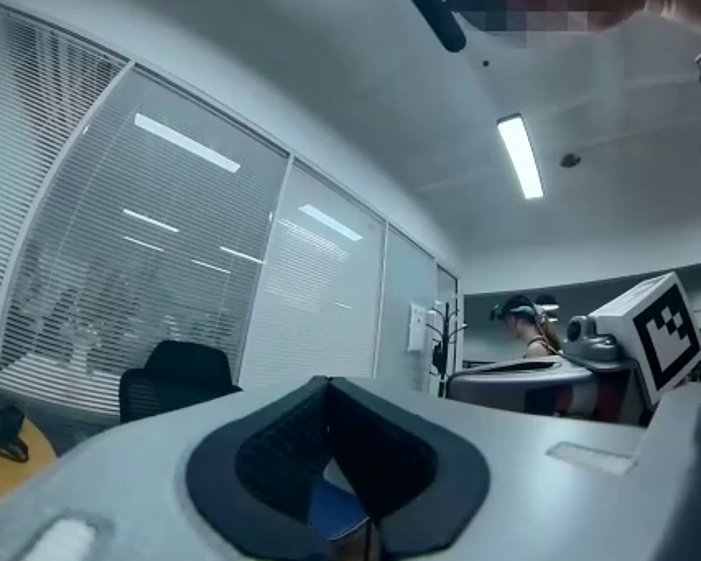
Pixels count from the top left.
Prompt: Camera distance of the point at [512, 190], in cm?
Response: 285.8 centimeters

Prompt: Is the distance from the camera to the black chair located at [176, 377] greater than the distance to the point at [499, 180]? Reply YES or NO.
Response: NO

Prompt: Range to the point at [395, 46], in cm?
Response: 162.4 centimeters

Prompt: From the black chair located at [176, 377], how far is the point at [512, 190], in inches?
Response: 149.7 inches

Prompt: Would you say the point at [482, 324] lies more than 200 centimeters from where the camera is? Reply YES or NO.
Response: YES

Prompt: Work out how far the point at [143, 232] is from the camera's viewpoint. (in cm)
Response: 87.7 centimeters

